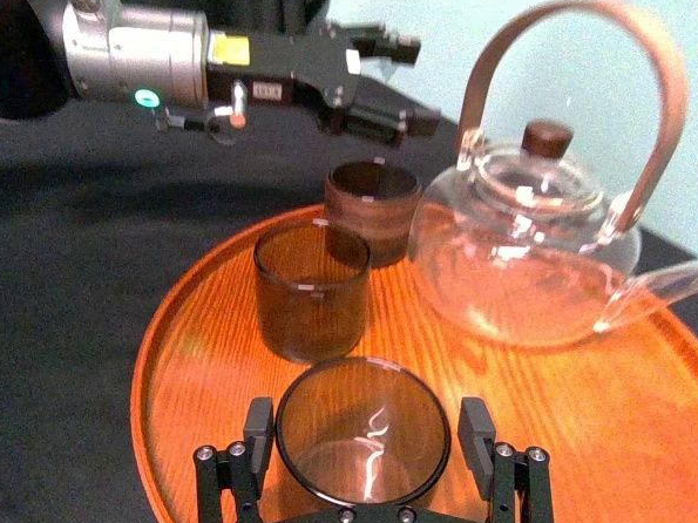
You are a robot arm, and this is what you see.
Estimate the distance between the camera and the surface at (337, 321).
26.2 centimeters
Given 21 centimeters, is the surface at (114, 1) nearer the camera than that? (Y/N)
N
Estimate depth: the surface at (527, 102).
54.6 centimeters
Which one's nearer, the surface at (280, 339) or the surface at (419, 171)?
the surface at (280, 339)
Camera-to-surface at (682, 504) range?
21.4 centimeters
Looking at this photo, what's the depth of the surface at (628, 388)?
27.0 centimeters
